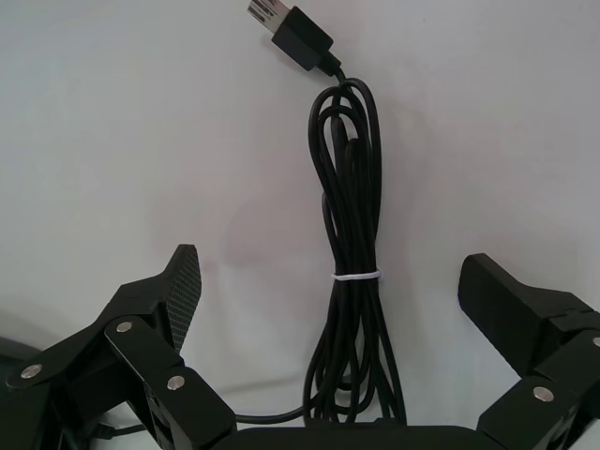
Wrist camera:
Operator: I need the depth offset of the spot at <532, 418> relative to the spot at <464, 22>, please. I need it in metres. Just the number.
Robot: -0.073
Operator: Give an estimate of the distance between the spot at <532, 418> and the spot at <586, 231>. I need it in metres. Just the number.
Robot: 0.098
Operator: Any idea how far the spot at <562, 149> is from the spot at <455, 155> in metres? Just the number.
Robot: 0.036
